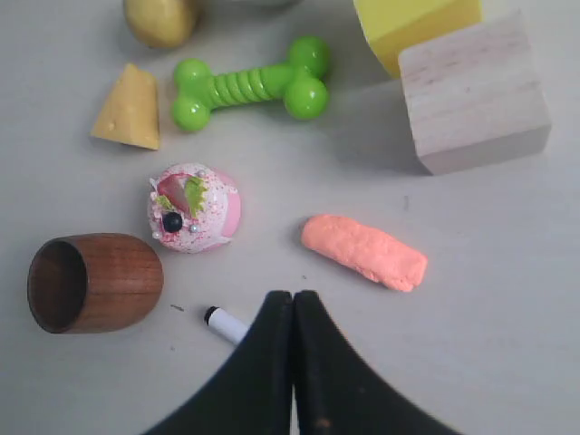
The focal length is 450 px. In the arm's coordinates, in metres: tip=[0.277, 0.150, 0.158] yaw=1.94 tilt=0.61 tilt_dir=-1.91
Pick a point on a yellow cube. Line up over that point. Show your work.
Yellow cube: pixel (395, 24)
Where the gripper would land: (416, 264)
Gap right in the picture ~ -0.006 m
Gap up in the picture ~ 0.133 m
Picture right, in the arm's axes = (cos(yaw), sin(yaw)) = (cos(1.94), sin(1.94)) = (-0.361, 0.933)
Picture up, in the arm's axes = (-sin(yaw), cos(yaw)) = (-0.933, -0.361)
Move = gap right * picture right + gap up * picture up = -0.006 * (-0.361, 0.933) + 0.133 * (-0.933, -0.361) = (-0.122, -0.054) m
Goal = tip + move = (0.277, 0.150) + (-0.122, -0.054) = (0.155, 0.096) m
Distance to move = sqrt((-0.122)**2 + (-0.054)**2) = 0.133 m
Lined up before moving (within 0.02 m)? 0.133 >= 0.02, so no
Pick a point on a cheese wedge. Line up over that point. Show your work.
Cheese wedge: pixel (128, 120)
Where the gripper would land: (416, 264)
Gap right in the picture ~ -0.232 m
Gap up in the picture ~ 0.104 m
Picture right, in the arm's axes = (cos(yaw), sin(yaw)) = (cos(1.94), sin(1.94)) = (-0.361, 0.933)
Picture up, in the arm's axes = (-sin(yaw), cos(yaw)) = (-0.933, -0.361)
Move = gap right * picture right + gap up * picture up = -0.232 * (-0.361, 0.933) + 0.104 * (-0.933, -0.361) = (-0.013, -0.254) m
Goal = tip + move = (0.277, 0.150) + (-0.013, -0.254) = (0.264, -0.104) m
Distance to move = sqrt((-0.013)**2 + (-0.254)**2) = 0.254 m
Lined up before moving (within 0.02 m)? 0.254 >= 0.02, so no
